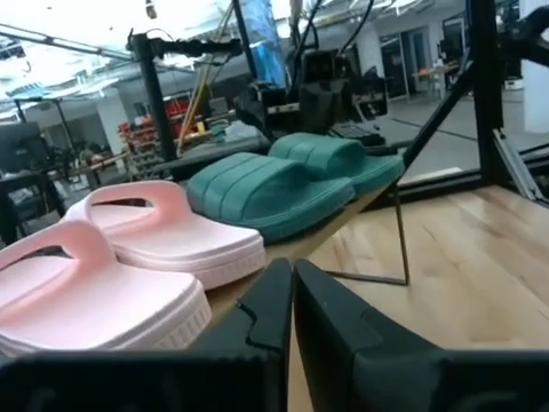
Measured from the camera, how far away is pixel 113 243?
328 mm

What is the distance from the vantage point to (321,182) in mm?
401

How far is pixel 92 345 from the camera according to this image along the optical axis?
0.616ft

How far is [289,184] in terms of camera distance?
37.6 centimetres

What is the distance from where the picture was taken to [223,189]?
369 mm

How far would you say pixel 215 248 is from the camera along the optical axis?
0.280 meters

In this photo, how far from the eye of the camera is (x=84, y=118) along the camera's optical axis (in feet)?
14.246

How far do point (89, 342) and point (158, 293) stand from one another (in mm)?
47

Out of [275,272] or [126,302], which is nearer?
[275,272]

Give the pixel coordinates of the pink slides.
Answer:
[105,275]

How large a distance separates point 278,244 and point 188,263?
0.106m

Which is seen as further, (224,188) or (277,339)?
(224,188)

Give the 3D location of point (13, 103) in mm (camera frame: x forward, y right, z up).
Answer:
(4201, -3086, 1210)

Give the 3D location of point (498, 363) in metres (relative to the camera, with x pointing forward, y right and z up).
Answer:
(0.036, 0.021, -0.015)

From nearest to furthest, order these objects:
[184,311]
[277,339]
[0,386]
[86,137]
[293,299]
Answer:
[0,386], [277,339], [293,299], [184,311], [86,137]

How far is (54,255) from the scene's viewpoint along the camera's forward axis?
12.69 inches

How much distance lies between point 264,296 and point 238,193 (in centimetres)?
28.1

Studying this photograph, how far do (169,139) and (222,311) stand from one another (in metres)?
0.967
